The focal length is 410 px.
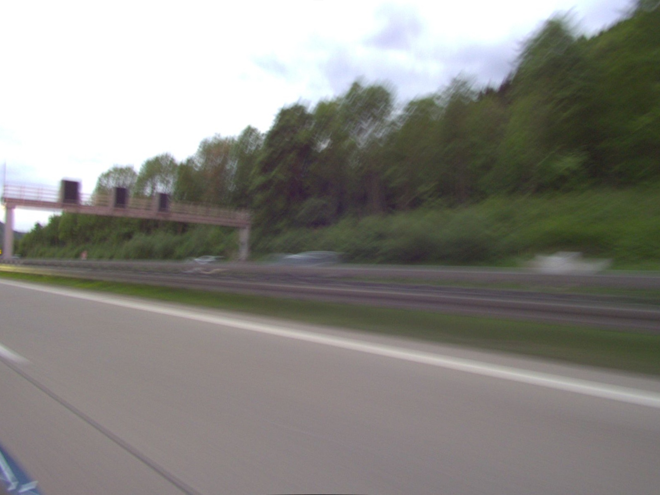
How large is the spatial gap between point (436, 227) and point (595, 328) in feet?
94.5

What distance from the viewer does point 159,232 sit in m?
77.3

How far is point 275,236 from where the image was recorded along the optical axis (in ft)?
170

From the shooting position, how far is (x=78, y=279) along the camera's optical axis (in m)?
19.0

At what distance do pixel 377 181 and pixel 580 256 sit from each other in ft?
93.1

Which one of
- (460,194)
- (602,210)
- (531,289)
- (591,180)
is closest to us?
(531,289)

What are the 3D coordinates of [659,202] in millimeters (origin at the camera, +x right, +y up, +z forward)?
(24086, 3193, 30617)

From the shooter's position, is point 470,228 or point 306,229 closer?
point 470,228

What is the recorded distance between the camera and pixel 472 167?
46.0 metres

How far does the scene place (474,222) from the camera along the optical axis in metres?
35.7

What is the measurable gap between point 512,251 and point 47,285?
98.1ft

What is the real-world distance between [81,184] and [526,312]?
38369 millimetres

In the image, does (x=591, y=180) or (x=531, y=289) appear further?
(x=591, y=180)

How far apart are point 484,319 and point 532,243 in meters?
27.1

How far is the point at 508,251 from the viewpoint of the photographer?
3171cm

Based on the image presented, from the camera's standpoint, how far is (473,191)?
47147 millimetres

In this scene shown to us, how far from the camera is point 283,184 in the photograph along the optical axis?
5235cm

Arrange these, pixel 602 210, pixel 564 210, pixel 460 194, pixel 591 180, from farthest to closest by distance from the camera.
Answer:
pixel 460 194 > pixel 591 180 > pixel 564 210 > pixel 602 210

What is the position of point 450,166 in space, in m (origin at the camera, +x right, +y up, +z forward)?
(15.24, 9.96, 52.38)

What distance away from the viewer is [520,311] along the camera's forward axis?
6.29 meters

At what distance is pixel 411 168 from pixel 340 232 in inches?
451

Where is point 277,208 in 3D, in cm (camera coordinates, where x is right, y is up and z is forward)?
(-642, 459, 5039)

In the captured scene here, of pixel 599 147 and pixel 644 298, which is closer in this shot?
pixel 644 298
